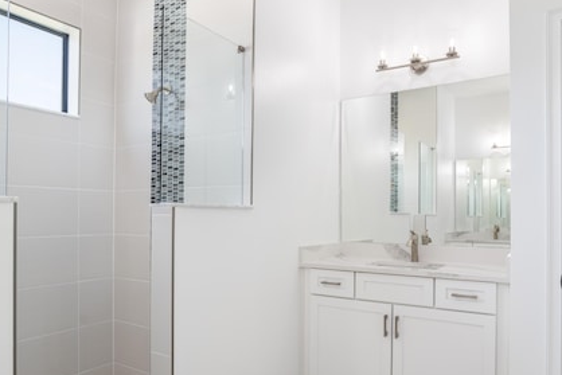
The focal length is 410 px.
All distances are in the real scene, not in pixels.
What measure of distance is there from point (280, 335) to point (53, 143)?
6.03 feet

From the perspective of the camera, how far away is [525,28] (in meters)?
1.94

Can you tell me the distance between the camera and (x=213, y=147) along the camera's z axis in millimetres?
2174

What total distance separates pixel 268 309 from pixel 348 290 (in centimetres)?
53

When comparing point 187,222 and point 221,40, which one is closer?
point 187,222

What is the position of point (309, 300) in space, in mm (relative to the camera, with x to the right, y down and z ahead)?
(196, 763, 2702)

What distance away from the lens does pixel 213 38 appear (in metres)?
2.23

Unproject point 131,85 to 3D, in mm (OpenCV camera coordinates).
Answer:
(-1023, -687, 2906)

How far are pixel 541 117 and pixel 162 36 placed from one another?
1.88 metres

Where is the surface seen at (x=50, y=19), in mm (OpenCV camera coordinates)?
(-1411, -1018, 2650)

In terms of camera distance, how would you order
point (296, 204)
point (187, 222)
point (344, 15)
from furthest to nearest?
point (344, 15), point (296, 204), point (187, 222)

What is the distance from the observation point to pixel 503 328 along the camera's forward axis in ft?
6.73

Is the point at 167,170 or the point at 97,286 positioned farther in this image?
the point at 97,286

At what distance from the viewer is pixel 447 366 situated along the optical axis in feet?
7.14

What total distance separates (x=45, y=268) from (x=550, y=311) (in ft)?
8.95

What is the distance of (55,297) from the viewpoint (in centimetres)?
251

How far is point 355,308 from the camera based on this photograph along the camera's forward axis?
98.7 inches

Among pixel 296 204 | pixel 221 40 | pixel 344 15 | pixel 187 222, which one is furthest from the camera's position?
pixel 344 15

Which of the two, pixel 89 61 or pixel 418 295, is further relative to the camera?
pixel 89 61

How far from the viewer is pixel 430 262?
281cm

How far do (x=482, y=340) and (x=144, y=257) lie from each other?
209 cm

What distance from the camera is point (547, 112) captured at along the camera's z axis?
1861mm

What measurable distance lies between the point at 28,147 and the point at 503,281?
2747 mm
